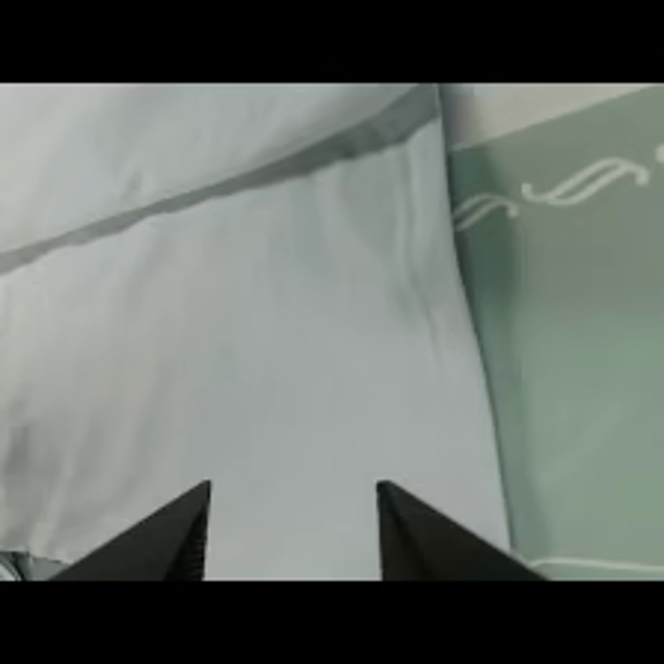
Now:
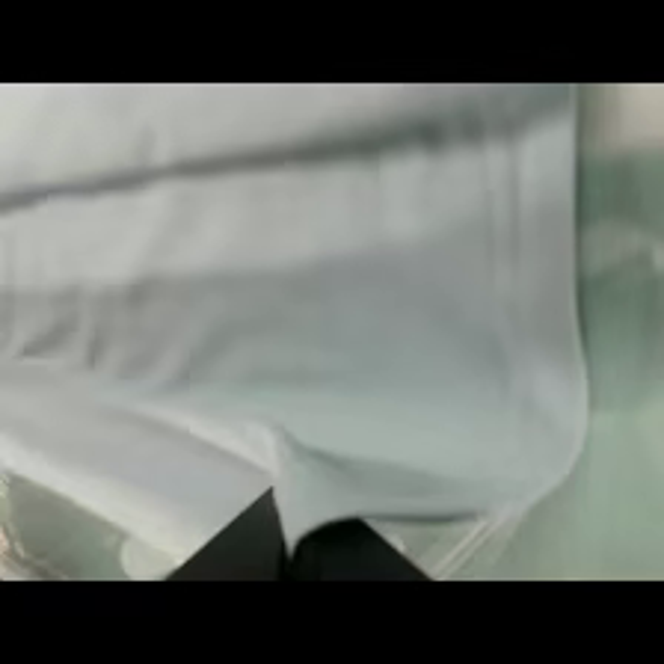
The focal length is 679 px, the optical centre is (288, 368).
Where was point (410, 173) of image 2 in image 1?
[348, 168]
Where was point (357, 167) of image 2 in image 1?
[307, 170]
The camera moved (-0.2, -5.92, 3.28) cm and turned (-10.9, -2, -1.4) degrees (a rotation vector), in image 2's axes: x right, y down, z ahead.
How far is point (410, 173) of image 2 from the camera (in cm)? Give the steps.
Same point in image 1: (348, 168)
Lens distortion: small
Without the rotation = (348, 168) rotated by (10.9, 2, 1.4) degrees = (385, 18)
Shift in y = 18 - 173 = -155 px
Pixels from centre = 18 - 368 = -350 px
Depth = (focal length · move down - pixels from centre · move ahead) / shift = (679 · (-5.92) - (-350) · 3.28) / (-155) = (-4019.68 - (-1148)) / (-155) = -2871.68 / (-155) = 18.5 cm
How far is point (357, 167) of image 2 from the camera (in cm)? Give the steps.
Same point in image 1: (307, 170)
Lens distortion: small
Without the rotation = (307, 170) rotated by (10.9, 2, 1.4) degrees = (340, 20)
Shift in y = 20 - 167 = -147 px
Pixels from centre = 20 - 368 = -348 px
Depth = (focal length · move down - pixels from centre · move ahead) / shift = (679 · (-5.92) - (-348) · 3.28) / (-147) = (-4019.68 - (-1141.44)) / (-147) = -2878.24 / (-147) = 19.6 cm
